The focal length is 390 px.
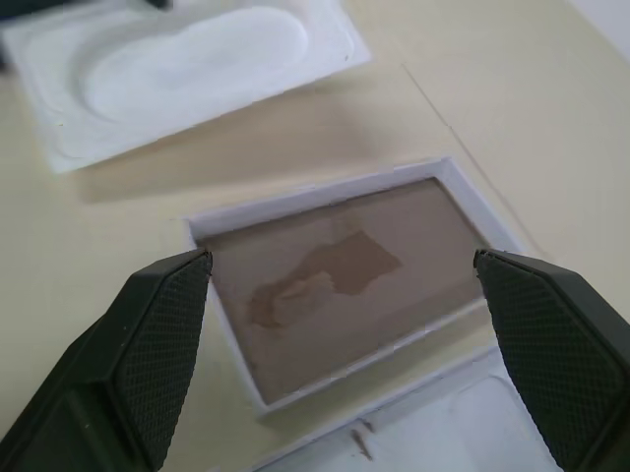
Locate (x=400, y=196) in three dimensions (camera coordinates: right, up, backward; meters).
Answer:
(0.059, 0.026, -0.256)

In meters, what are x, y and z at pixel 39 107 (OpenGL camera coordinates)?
(-0.149, 0.071, -0.212)

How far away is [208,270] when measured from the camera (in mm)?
100

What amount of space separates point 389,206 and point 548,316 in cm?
18.1

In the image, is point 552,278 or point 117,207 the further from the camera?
point 117,207

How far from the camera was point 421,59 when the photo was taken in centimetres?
36.8

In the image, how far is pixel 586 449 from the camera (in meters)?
0.062

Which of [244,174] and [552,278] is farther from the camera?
[244,174]

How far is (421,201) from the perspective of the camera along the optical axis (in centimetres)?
25.8

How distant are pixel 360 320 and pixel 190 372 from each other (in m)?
0.125

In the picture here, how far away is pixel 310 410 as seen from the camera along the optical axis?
165mm

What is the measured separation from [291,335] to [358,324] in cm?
3.5

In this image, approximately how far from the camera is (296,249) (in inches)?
8.32

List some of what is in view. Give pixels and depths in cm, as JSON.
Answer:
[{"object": "box", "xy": [325, 285], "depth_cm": 20.3}]

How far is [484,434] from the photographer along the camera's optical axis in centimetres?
17.7

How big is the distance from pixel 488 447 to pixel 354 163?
7.01 inches

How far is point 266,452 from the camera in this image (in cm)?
15.1
